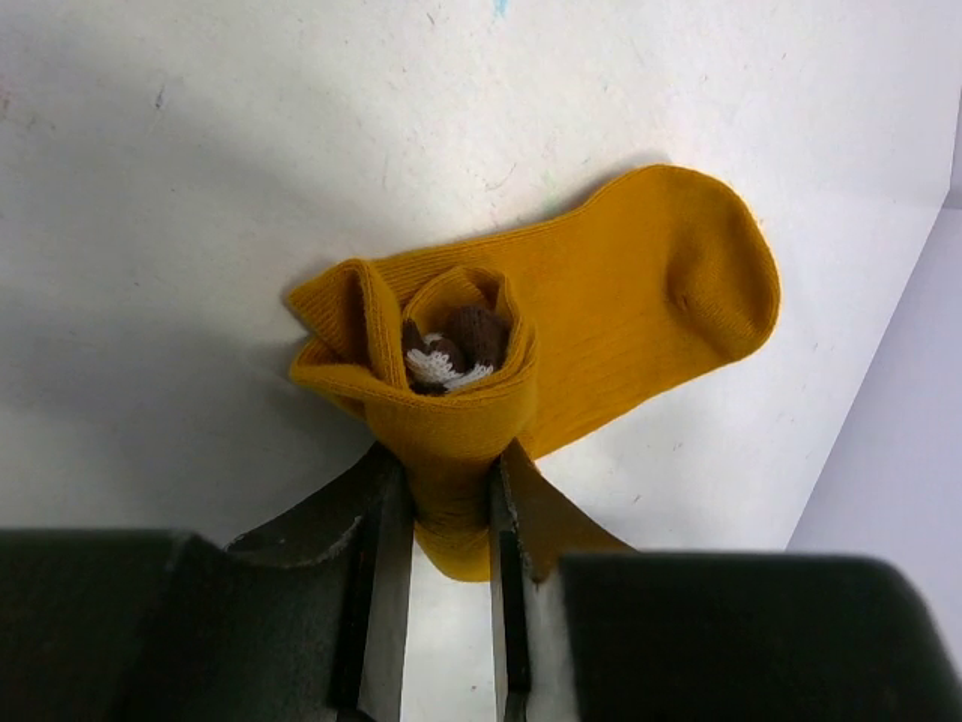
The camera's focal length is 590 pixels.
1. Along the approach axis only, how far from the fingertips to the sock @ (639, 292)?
6.3 centimeters.
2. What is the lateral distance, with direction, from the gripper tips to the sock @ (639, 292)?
Right by 5.9 centimeters.
